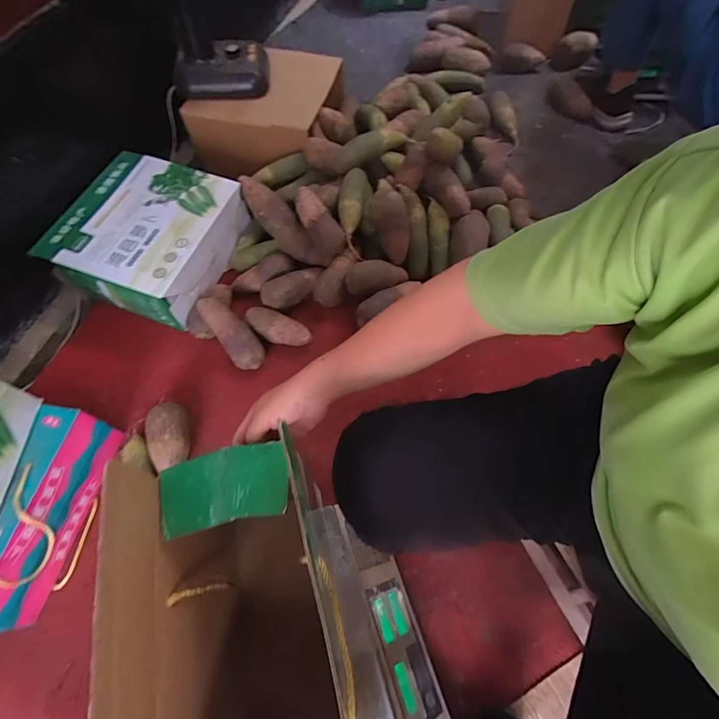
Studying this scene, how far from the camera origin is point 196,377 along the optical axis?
85.9 cm

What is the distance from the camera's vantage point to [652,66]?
3.838 feet

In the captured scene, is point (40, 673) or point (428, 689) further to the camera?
point (40, 673)

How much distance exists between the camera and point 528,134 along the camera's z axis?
3.894 feet

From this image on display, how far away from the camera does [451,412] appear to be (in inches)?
15.77

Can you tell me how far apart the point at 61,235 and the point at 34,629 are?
771 millimetres

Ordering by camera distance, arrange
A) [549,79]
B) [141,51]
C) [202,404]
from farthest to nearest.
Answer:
[549,79]
[141,51]
[202,404]

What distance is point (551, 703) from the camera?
574 millimetres

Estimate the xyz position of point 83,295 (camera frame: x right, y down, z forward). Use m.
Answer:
(-0.669, -0.154, 0.943)

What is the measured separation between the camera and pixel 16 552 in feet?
1.965

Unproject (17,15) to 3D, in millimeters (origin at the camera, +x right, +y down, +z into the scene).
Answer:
(-680, -683, 772)

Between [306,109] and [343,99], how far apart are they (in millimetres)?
140

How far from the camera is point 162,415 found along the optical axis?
0.734 meters

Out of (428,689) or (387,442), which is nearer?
(387,442)

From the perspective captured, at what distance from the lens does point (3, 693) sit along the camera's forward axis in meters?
0.625

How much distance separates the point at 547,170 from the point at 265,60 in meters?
0.842

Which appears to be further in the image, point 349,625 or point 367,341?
point 349,625

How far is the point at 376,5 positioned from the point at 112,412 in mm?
1902

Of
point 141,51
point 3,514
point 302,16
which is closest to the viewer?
point 3,514

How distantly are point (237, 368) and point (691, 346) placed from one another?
786 mm

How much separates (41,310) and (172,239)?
1.244 ft

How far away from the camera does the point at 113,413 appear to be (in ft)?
2.772

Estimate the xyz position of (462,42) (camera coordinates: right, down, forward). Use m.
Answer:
(0.358, -1.098, 1.348)
